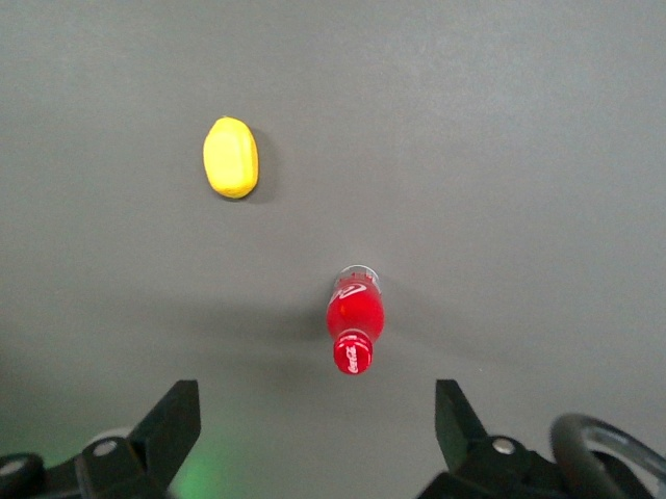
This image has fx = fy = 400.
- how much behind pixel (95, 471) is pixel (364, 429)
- 40.2 centimeters
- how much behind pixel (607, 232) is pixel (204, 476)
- 7.9 centimeters
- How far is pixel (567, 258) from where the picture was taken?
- 44.1 centimeters
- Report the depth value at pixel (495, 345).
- 46.2 centimeters
